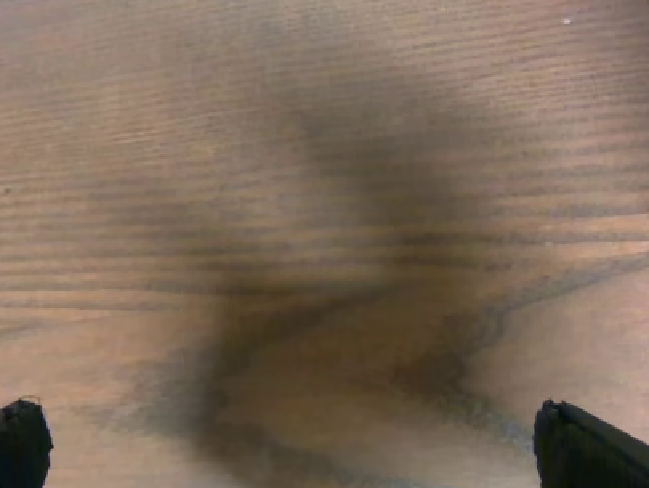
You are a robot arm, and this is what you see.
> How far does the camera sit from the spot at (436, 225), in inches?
7.8 in.
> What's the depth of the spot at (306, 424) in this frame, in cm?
18.3 cm.
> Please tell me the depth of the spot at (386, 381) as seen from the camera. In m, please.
0.184 m.
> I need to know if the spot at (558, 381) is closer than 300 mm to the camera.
Yes.
